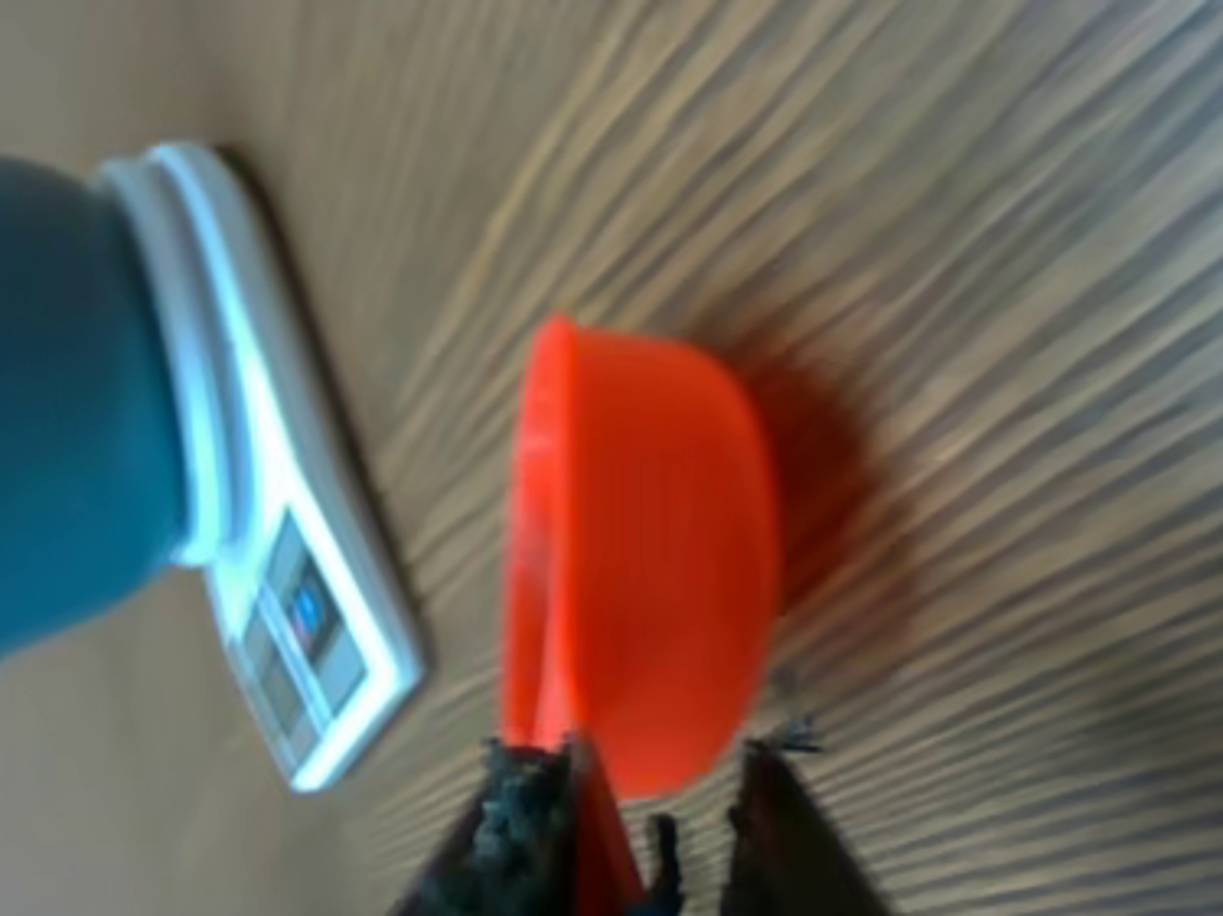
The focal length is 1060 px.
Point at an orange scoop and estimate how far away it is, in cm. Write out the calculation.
Location: (640, 503)
Endpoints: (633, 797), (653, 341)
Apparent span = √((653 − 633)² + (797 − 341)²) = 456 px
Physical span ≈ 5.8 cm
Distance = focal length × physical span ÷ apparent span = 1060 × 5.8 ÷ 456 = 13.5 cm
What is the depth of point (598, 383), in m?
0.130
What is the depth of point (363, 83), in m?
0.255
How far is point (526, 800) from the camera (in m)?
0.079
